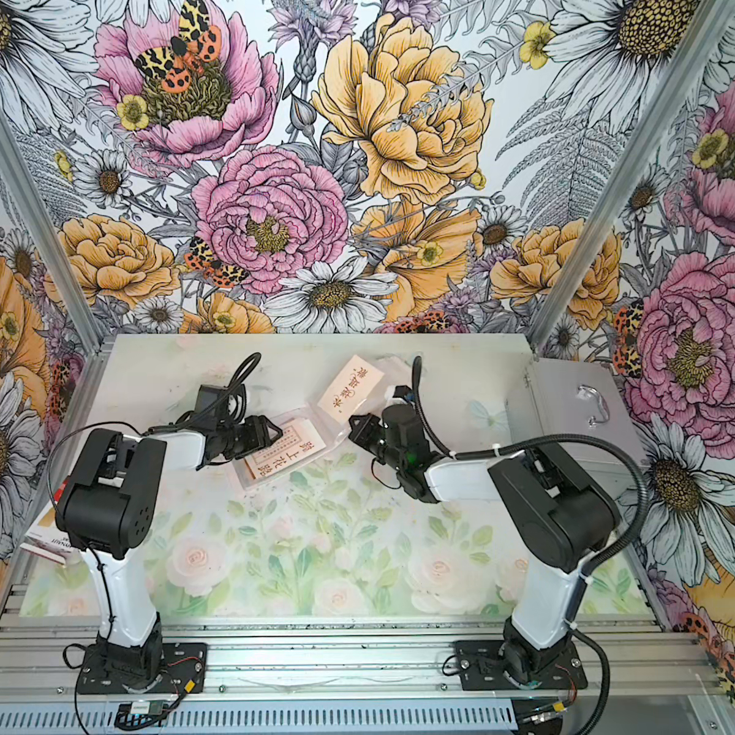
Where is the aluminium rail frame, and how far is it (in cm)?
(385, 670), 76.7 cm
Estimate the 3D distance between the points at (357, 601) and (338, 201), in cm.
78.9
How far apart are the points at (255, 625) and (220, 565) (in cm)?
11.9
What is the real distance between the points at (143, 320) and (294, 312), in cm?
40.2
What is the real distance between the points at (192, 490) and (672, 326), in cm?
95.4
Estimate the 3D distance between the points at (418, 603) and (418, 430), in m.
0.315
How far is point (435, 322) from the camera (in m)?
1.259
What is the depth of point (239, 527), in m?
0.912
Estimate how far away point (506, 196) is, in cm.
97.7
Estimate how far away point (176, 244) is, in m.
1.058
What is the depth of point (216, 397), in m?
0.825
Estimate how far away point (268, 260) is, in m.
1.090
